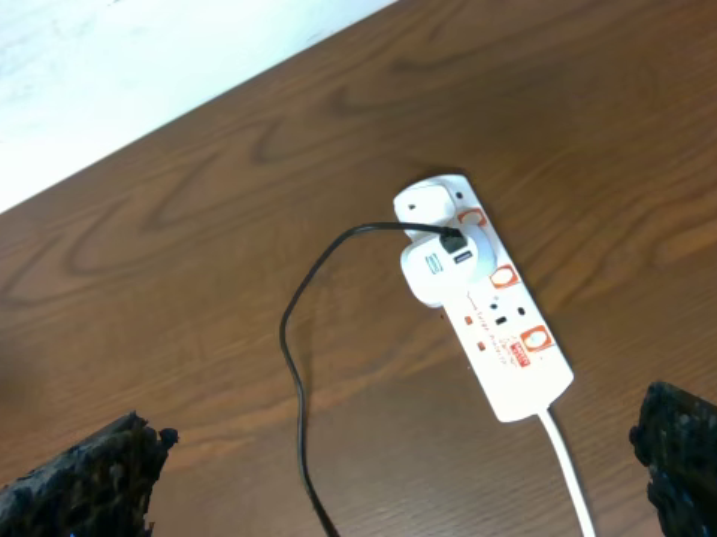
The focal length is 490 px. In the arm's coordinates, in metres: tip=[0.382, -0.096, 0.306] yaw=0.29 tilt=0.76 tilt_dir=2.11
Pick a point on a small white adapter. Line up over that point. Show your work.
Small white adapter: pixel (462, 275)
Going straight down, the gripper lands at: (467, 423)
Offset right in the picture ≈ 0.004 m
Offset up in the picture ≈ 0.107 m
Picture right, in the arm's axes = (cos(yaw), sin(yaw)) = (cos(0.29), sin(0.29)) = (0.958, 0.286)
Picture up, in the arm's axes = (-sin(yaw), cos(yaw)) = (-0.286, 0.958)
Move = offset right × picture right + offset up × picture up = 0.004 × (0.958, 0.286) + 0.107 × (-0.286, 0.958) = (-0.027, 0.104) m
Goal = tip + move = (0.382, -0.096) + (-0.027, 0.104) = (0.355, 0.008) m
Length of the move = √((-0.027)² + 0.104²) = 0.107 m
Lined up to begin with (within 0.02 m)? 0.107 ≥ 0.02, so no
